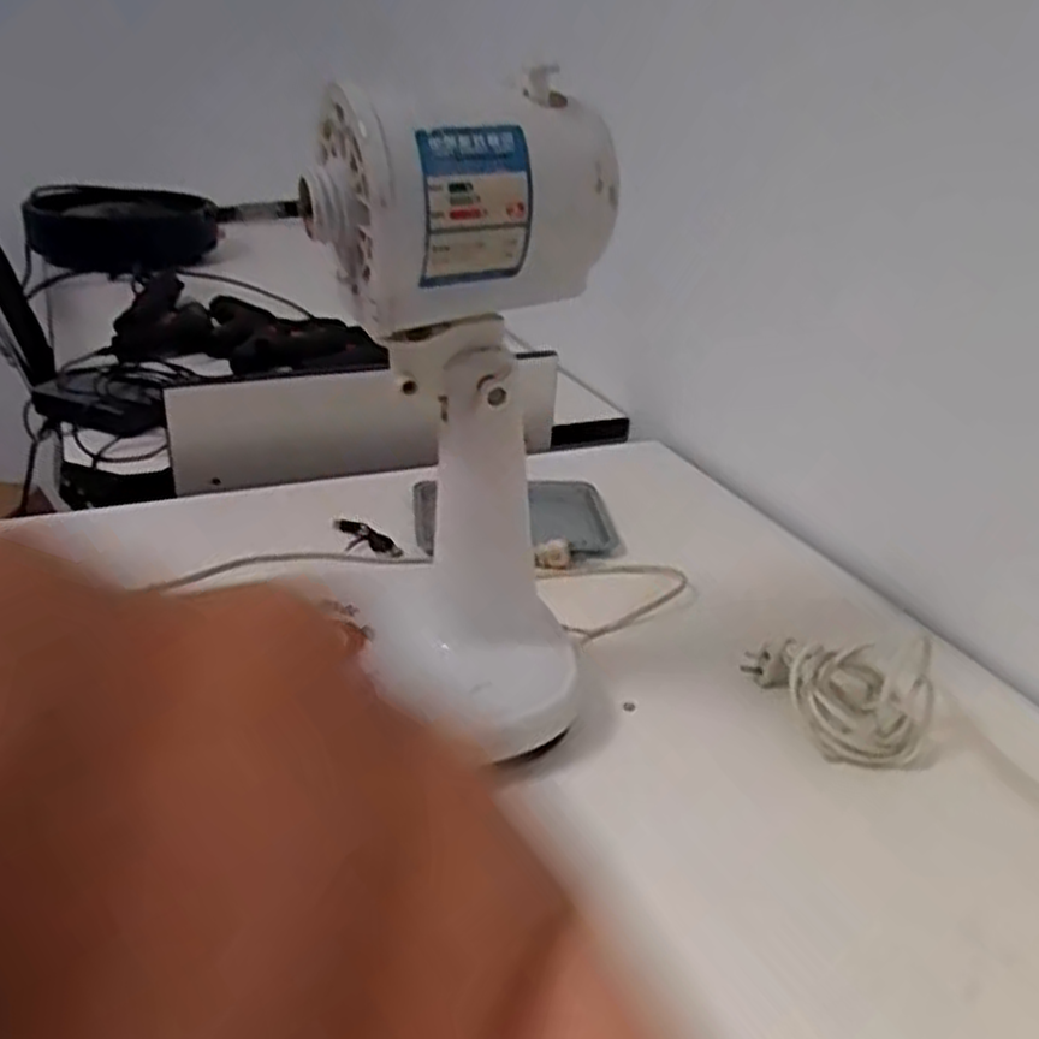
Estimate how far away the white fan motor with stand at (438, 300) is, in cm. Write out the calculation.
Endpoints: (487, 97), (487, 760)
Real size ~ 36.6 cm
Apparent size = 760 - 97 = 663 px
Focal length ~ 950 px
Distance from the camera = focal length * real size / apparent size = 950 * 36.6 / 663 = 52.4 cm
